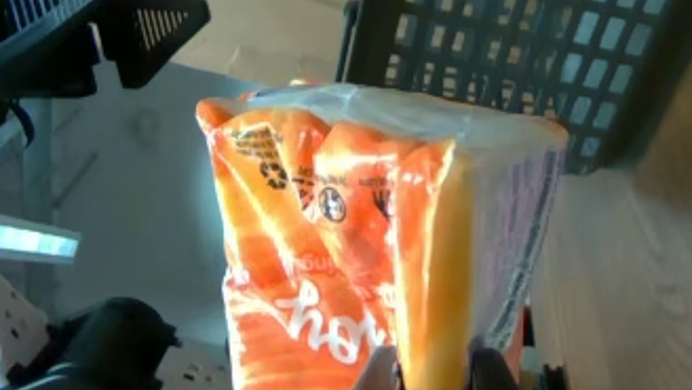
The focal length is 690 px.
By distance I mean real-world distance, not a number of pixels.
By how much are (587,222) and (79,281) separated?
14.266 feet

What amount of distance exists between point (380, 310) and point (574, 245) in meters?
0.641

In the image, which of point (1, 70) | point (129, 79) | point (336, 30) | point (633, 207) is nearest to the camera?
point (1, 70)

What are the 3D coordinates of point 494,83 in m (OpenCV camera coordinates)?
(0.122, -0.091, 0.544)

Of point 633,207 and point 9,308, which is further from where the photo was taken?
point 633,207

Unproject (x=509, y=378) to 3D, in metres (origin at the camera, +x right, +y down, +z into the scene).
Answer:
(0.020, 0.022, 0.082)

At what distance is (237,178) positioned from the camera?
0.113m

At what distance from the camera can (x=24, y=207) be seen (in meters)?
4.394

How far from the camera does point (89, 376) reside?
19.22 inches

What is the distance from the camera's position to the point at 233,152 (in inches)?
4.39

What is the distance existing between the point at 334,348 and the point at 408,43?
43.8cm

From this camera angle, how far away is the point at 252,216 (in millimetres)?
115

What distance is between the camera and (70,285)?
4574mm

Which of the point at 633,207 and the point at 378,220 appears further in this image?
the point at 633,207

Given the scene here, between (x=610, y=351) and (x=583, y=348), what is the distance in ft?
0.208

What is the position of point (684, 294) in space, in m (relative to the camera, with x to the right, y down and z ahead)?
(0.237, 0.070, 0.459)

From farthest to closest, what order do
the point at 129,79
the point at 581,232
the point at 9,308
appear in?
the point at 581,232
the point at 9,308
the point at 129,79

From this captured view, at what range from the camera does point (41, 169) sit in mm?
4295

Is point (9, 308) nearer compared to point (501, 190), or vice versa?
point (501, 190)

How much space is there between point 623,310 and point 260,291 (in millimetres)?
503

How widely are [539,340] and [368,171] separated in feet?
2.332

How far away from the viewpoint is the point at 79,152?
4.281 meters

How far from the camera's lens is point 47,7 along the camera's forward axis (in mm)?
348
